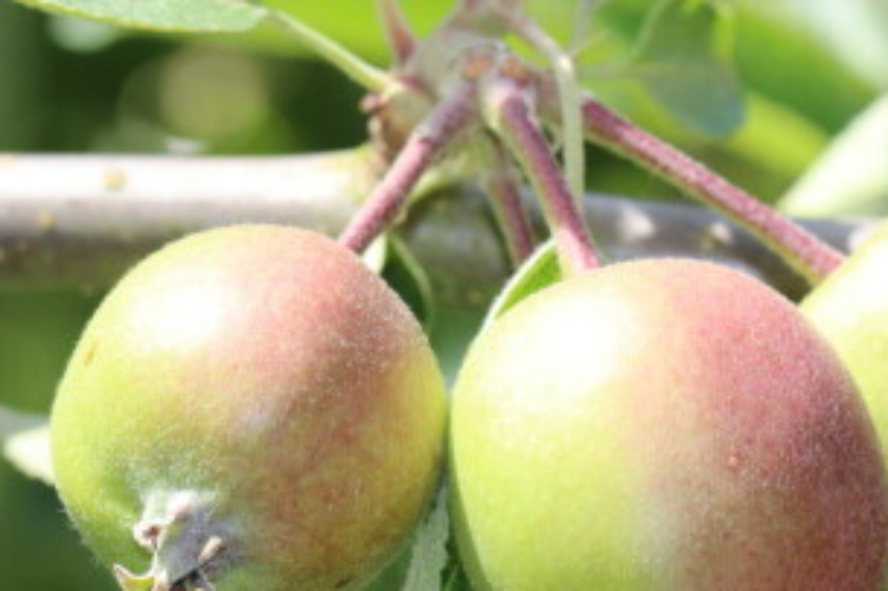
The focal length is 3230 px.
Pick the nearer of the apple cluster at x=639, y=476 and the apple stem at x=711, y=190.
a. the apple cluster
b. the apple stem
a

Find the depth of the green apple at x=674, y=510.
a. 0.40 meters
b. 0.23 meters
b

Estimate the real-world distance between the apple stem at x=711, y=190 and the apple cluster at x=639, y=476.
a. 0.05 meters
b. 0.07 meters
a

